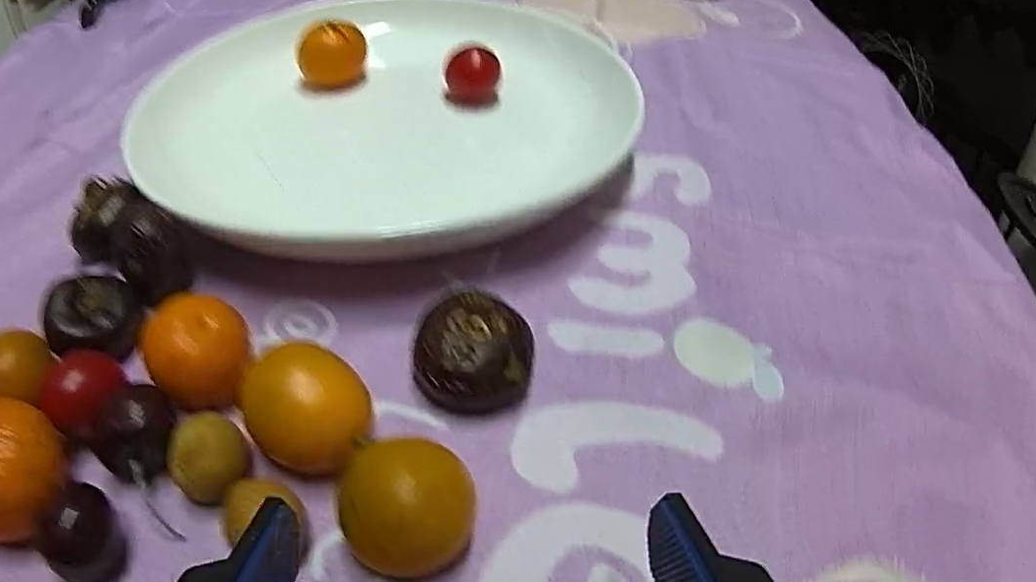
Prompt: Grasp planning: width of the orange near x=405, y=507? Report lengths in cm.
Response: 3.5cm

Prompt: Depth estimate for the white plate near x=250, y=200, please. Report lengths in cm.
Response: 24.9cm

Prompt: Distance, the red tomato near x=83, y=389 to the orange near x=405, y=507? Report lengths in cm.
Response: 11.6cm

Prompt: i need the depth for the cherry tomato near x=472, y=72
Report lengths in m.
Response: 0.288m

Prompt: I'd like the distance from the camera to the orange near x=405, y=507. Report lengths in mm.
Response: 141mm

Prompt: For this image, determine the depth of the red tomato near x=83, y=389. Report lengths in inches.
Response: 6.5in

